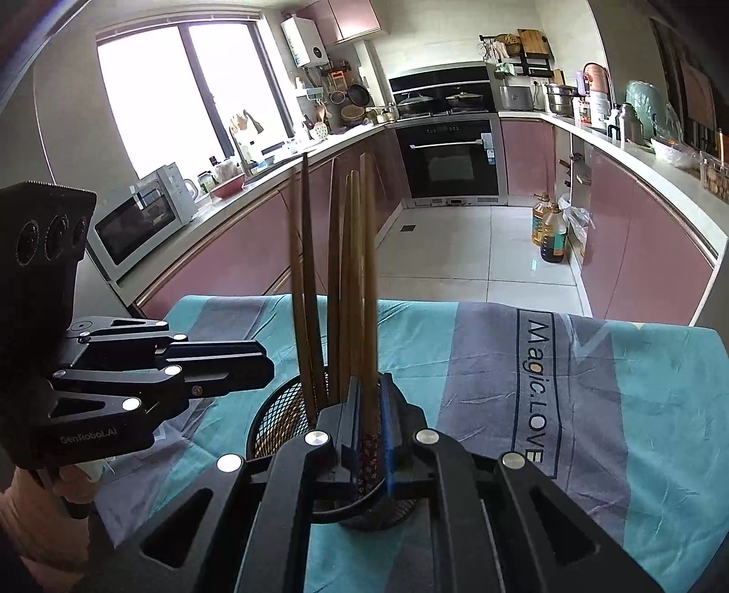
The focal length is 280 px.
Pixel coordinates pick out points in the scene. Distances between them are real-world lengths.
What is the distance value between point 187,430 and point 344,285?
28.0 cm

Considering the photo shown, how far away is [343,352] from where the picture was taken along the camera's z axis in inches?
5.32

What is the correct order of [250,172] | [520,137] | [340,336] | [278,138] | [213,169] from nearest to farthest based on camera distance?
1. [340,336]
2. [213,169]
3. [250,172]
4. [520,137]
5. [278,138]

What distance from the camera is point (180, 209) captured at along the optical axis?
770 millimetres

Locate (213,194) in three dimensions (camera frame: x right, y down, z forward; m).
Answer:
(-0.657, -0.520, 0.995)

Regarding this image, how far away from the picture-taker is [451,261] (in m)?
1.617

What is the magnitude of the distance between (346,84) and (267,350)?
2751mm

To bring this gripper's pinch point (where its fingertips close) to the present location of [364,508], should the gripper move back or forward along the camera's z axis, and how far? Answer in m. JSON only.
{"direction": "back", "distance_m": 0.034}

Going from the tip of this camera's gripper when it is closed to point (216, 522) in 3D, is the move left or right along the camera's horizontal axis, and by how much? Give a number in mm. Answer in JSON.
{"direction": "left", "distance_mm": 35}

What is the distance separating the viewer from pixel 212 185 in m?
1.263

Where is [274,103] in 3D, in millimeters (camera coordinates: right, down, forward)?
(-743, -1718, 1703)

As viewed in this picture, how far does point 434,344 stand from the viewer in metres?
0.259

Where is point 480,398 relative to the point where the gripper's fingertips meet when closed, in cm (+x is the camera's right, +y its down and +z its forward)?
(9.1, 3.1, 7.7)

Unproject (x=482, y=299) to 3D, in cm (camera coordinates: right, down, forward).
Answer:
(58.0, -8.0, 131.9)

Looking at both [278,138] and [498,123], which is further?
[278,138]

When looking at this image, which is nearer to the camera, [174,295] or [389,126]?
[174,295]

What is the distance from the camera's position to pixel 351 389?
108mm

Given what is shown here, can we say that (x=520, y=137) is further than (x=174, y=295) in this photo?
Yes

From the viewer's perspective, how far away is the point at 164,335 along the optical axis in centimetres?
12.4

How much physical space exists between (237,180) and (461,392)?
3.903 ft

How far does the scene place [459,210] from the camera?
2080mm

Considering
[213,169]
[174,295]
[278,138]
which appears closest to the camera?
[174,295]

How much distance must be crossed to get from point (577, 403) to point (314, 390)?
0.204 metres

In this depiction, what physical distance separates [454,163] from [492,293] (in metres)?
1.219

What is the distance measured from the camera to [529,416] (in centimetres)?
18.0

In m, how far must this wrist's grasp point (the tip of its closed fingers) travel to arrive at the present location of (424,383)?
0.120

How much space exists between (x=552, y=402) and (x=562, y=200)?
170.8 centimetres
